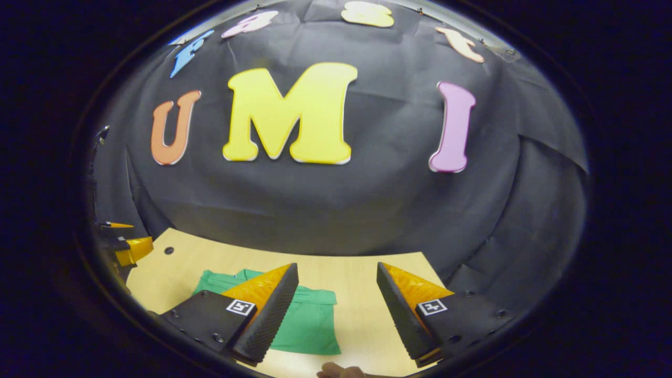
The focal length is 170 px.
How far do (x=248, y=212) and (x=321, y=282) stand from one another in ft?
1.052

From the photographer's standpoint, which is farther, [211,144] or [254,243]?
[254,243]

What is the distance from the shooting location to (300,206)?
17.60 inches

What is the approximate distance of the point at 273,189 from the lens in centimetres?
42.7

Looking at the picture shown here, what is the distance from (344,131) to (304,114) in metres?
0.114

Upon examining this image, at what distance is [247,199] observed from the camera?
43.3 centimetres

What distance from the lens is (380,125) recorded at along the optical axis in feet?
1.247

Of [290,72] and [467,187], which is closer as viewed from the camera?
[290,72]

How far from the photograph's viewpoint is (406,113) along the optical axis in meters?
0.366

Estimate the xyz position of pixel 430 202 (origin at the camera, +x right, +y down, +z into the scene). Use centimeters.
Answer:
(29.1, 3.1, 46.2)

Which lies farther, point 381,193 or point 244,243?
point 244,243

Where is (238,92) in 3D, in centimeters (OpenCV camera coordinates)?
(-27.8, -32.5, 32.8)

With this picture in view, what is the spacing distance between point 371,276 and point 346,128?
19.40 inches

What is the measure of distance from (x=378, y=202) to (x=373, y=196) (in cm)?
2.9

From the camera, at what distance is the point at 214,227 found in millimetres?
466

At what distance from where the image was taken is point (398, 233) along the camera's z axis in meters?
0.510

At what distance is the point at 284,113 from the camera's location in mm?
365
